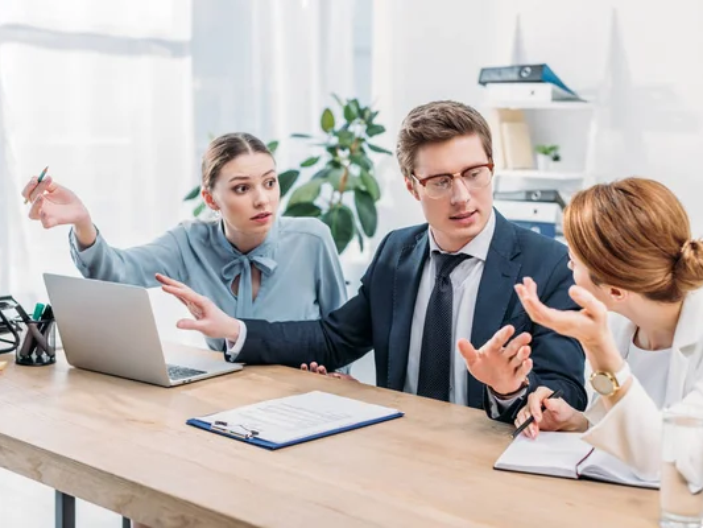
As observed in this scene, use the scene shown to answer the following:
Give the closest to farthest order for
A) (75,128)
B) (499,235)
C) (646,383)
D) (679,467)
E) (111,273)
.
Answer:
(679,467) → (646,383) → (499,235) → (111,273) → (75,128)

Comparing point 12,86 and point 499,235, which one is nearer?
point 499,235

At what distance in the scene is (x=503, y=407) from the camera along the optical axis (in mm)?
1768

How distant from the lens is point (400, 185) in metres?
4.38

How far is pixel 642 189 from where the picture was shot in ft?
5.39

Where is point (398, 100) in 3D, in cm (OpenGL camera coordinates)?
(21, 71, -432)

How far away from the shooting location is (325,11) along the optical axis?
446 centimetres

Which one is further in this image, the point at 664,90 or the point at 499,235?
the point at 664,90

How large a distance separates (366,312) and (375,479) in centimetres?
91

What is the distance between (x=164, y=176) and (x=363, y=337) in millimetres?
1810

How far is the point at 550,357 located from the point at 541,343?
0.04 metres

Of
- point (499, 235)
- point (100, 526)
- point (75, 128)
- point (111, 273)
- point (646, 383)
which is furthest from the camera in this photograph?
point (75, 128)

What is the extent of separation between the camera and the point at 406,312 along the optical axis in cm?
224

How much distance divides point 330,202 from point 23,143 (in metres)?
1.26

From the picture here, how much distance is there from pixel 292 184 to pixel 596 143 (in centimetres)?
123

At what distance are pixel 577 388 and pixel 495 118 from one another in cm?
193

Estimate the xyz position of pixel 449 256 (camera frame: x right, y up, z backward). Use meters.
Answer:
(0.22, 0.02, -2.21)

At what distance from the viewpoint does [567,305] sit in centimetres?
206

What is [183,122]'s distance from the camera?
156 inches

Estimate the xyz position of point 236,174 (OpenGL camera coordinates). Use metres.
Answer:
(-0.30, 0.23, -2.61)

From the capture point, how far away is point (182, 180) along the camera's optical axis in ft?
13.1

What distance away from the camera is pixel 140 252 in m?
2.67
